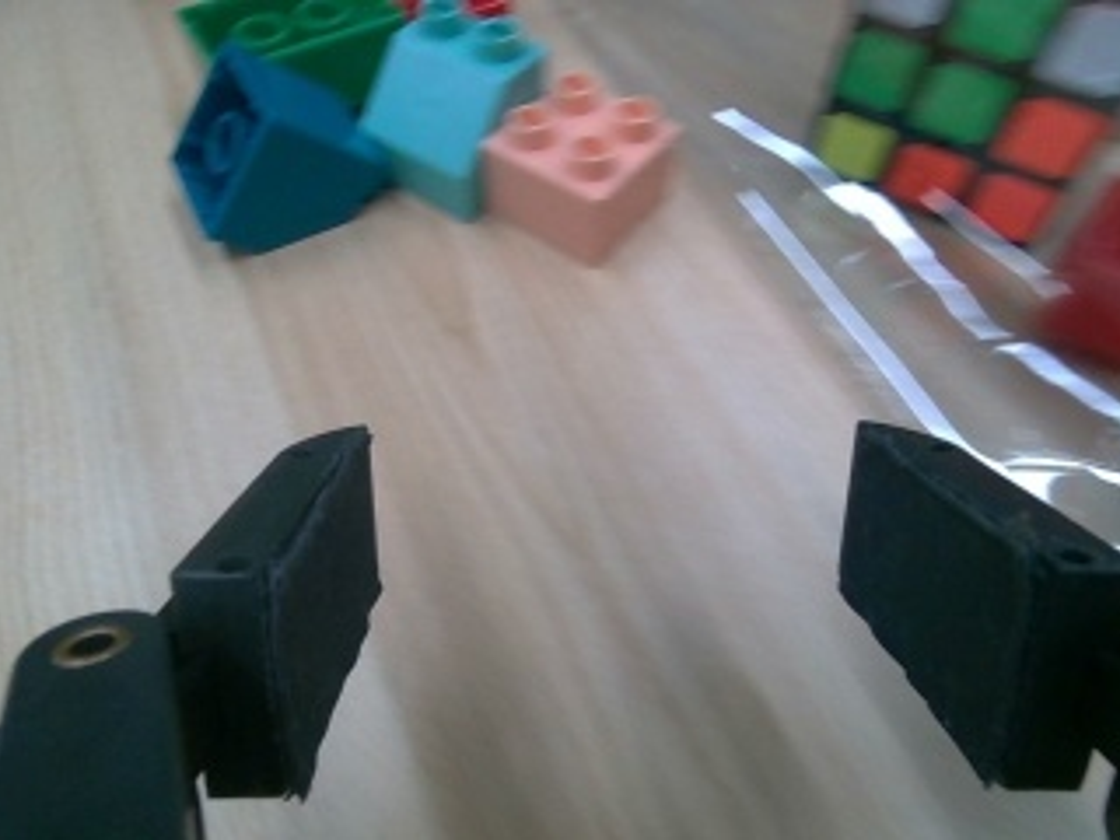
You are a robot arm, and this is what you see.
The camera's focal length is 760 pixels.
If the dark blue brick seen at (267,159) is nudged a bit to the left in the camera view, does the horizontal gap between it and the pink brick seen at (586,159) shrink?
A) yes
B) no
B)
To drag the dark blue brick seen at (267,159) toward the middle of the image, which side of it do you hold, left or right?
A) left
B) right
B)
